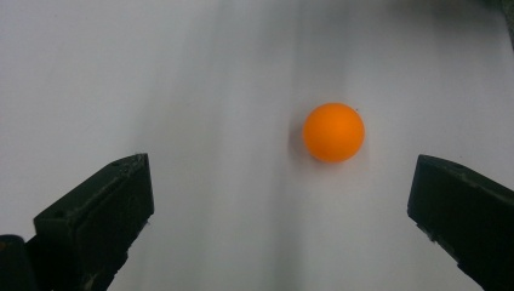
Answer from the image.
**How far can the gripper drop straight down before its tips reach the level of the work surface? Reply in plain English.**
I'd estimate 8.1 cm.

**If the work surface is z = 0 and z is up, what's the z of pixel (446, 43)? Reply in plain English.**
It's 0.0 cm up.

